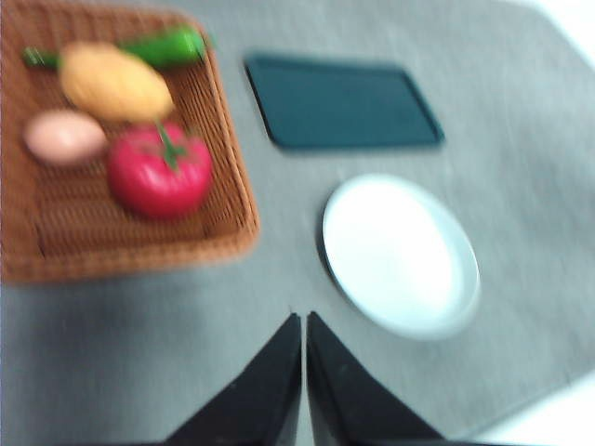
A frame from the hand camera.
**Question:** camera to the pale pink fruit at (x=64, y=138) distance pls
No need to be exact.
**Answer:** 35 cm

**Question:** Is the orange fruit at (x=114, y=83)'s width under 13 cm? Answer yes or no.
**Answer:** yes

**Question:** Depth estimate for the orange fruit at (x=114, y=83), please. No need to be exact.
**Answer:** 37 cm

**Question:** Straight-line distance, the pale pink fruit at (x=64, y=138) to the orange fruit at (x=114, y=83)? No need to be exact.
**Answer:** 6 cm

